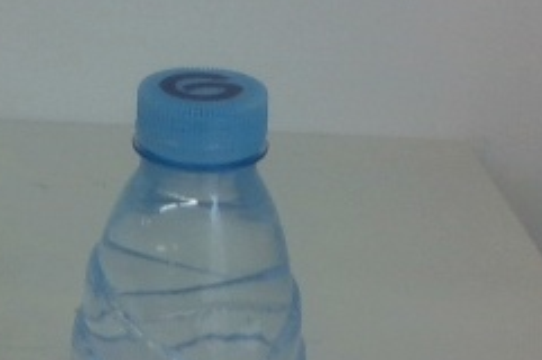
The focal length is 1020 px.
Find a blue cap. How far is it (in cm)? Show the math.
Pixel: (199, 102)
Edge pixels: (138, 118), (266, 118)
Size in the image = 266 - 138 = 128 px
Real size ≈ 2.9 cm
Depth = focal length · real size / size in the image = 1020 · 2.9 / 128 = 23.1 cm
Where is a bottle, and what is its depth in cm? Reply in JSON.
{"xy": [187, 354], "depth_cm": 24.2}
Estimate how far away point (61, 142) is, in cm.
62.2
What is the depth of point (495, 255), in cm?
51.5
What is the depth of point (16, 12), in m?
0.62
